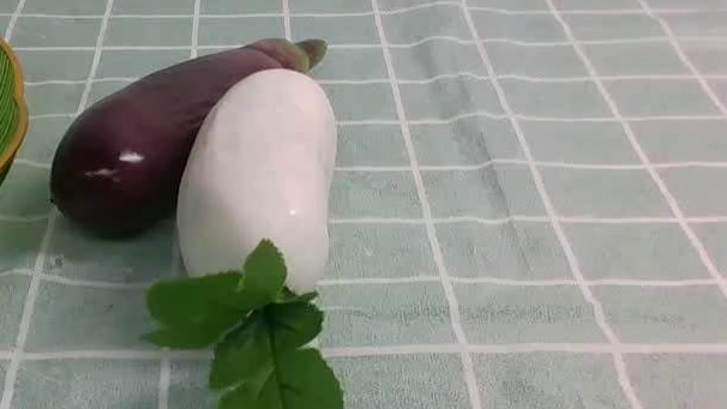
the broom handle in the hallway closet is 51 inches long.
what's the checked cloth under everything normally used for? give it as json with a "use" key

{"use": "covering a table"}

Which is closer to where the photo was taken from, the spot at pixel x=718, y=84 or the sprig at pixel x=268, y=344?

the sprig at pixel x=268, y=344

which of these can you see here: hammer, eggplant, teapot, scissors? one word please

eggplant

Say how far the spot at pixel x=520, y=107 is from the sprig at pixel x=268, y=344. Report lengths in cm.

~22.5 cm

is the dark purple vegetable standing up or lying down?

lying on its side

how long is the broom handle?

the broom handle is 51 inches long.

